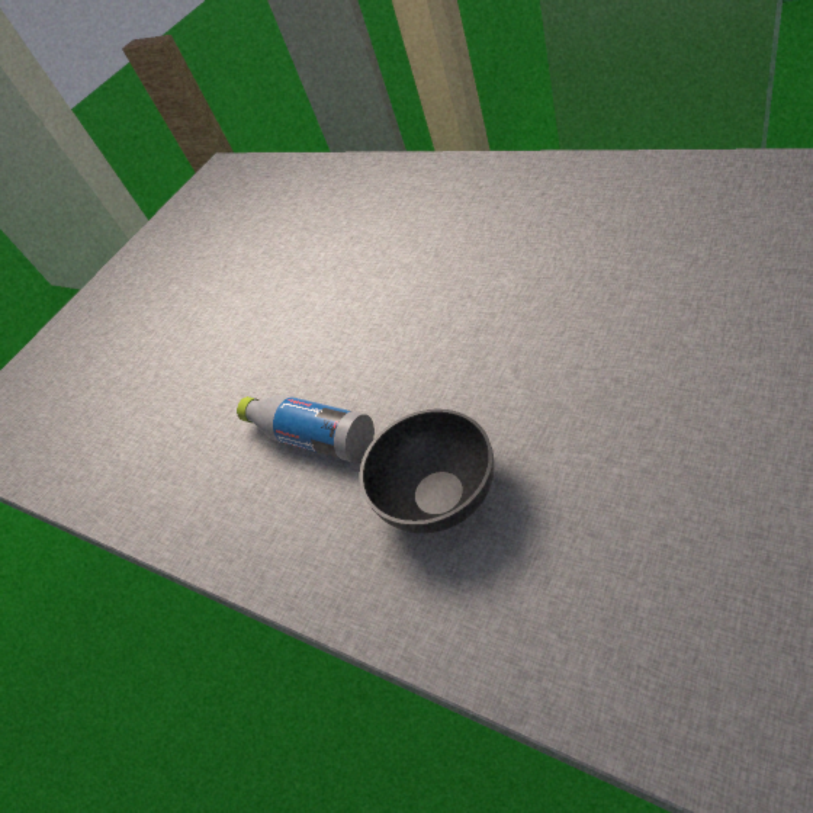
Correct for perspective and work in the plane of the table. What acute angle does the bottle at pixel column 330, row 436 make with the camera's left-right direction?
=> 28 deg
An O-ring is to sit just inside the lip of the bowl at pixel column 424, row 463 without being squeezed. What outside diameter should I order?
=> 12.5 cm
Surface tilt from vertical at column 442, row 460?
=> 59 deg
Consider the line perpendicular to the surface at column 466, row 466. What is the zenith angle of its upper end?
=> 34 deg
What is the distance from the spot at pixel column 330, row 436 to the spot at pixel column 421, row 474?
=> 10.5 cm
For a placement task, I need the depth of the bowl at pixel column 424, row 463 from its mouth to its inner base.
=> 5.4 cm
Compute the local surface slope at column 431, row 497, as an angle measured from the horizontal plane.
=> 0 deg
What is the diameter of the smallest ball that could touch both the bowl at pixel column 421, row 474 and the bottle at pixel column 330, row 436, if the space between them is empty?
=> 3.6 cm
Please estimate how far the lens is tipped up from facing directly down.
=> 43 deg
